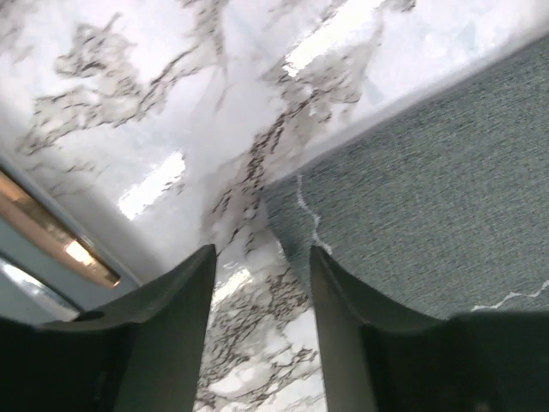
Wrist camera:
For the fingers to line up with the stitched grey cloth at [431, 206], the hand should shift 9.1 cm to the right.
Moving straight along its axis, the tool tip reaches the level of the stitched grey cloth after 3.7 cm.
